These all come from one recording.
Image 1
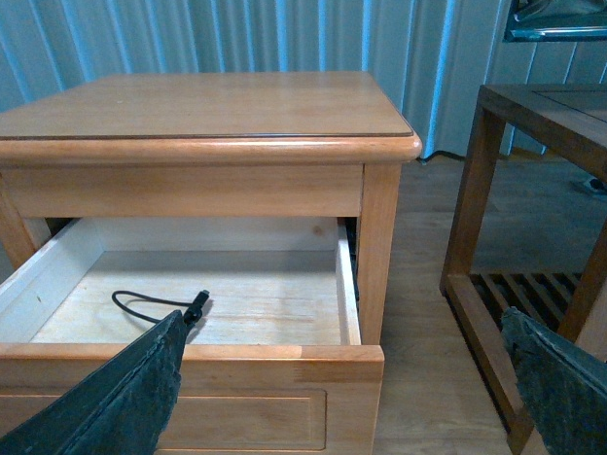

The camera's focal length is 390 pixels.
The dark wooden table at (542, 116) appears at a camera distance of 51.4 cm.
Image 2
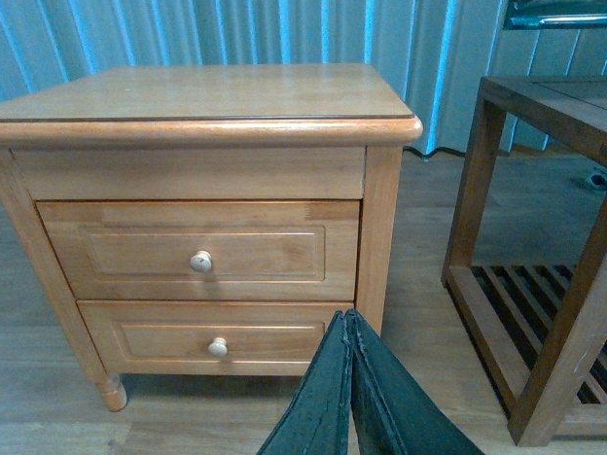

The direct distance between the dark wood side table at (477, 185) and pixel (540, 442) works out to 45.6 cm.
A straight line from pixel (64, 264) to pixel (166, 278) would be 12.6 cm long.
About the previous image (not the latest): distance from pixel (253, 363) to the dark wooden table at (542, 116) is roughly 49.9 cm
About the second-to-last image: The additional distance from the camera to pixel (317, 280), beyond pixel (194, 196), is 8.3 cm.
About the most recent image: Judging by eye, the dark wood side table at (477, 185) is 77.0 cm from the camera.
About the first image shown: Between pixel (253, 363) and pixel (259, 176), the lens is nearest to pixel (253, 363).
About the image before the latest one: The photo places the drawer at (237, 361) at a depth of 25.7 cm.
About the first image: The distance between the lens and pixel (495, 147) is 71.0 cm.
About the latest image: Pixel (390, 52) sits 143.9 cm from the camera.
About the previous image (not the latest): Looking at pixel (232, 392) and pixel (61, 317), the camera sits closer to pixel (232, 392).
